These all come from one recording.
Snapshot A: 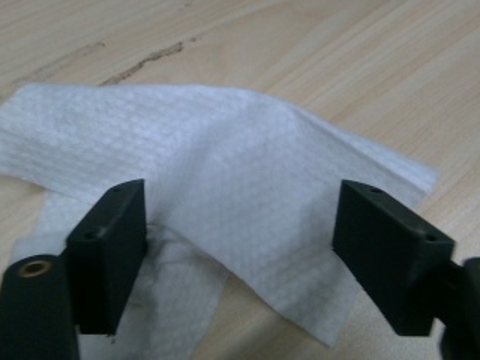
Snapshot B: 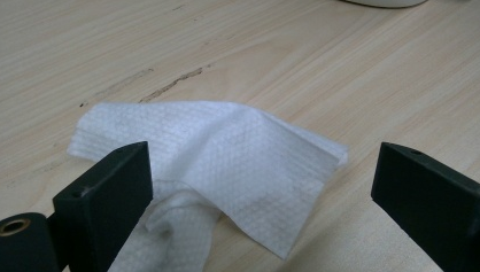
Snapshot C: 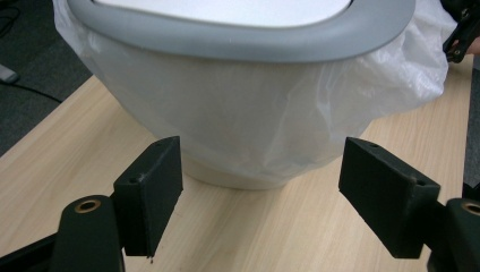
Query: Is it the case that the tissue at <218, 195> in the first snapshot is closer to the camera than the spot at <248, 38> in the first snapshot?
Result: Yes
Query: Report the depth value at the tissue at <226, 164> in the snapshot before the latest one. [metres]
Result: The tissue at <226, 164> in the snapshot before the latest one lies at roughly 0.132 m from the camera.
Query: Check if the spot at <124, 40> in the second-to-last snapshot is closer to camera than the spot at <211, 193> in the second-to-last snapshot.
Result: No
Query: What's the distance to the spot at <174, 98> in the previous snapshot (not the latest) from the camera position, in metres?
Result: The image puts the spot at <174, 98> in the previous snapshot (not the latest) at a depth of 0.174 m.
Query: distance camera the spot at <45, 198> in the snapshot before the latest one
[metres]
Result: The spot at <45, 198> in the snapshot before the latest one sits 0.142 m from the camera.
